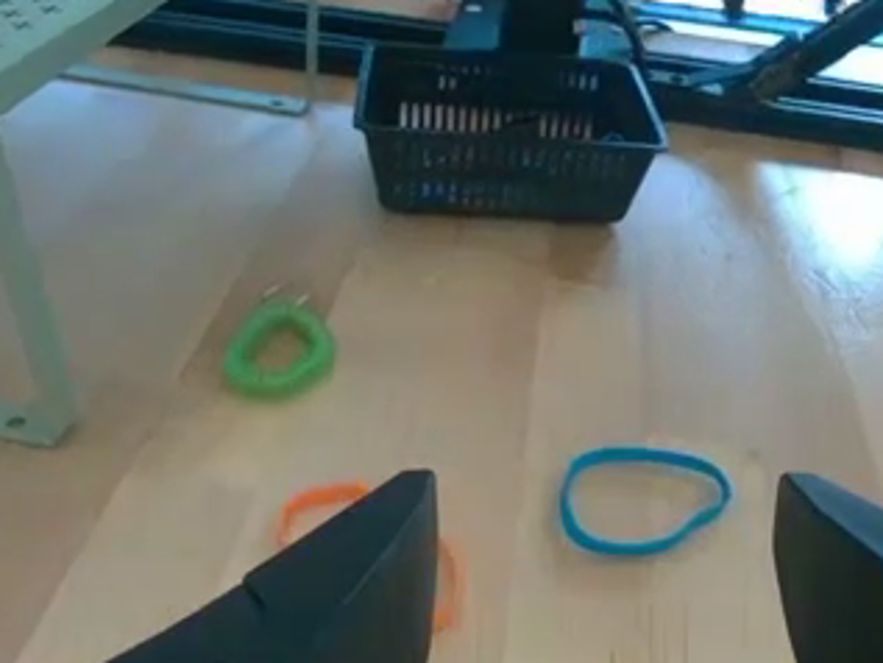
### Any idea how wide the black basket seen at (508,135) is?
15.0 centimetres

